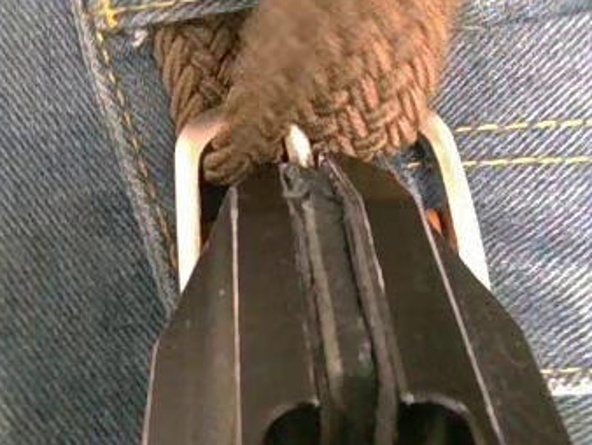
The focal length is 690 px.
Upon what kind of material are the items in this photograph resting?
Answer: They are resting on blue denim fabric with yellow stitching.
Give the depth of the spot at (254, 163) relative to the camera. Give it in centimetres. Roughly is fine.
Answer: The camera is 9 centimetres from the spot at (254, 163).
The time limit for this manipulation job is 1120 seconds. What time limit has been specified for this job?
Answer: The specified time limit is 1120 seconds.
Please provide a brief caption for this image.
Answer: Black gripper at a braided belt's buckle
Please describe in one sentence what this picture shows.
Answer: The picture shows the black jaws of a gripper positioned at the metal buckle of a brown braided belt against blue denim.
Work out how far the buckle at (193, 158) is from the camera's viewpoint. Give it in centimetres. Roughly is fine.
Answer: 9 centimetres, roughly.
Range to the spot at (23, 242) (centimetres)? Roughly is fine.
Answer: It's 10 centimetres away.
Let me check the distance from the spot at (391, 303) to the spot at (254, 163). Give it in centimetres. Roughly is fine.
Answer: They're about 3 centimetres apart.
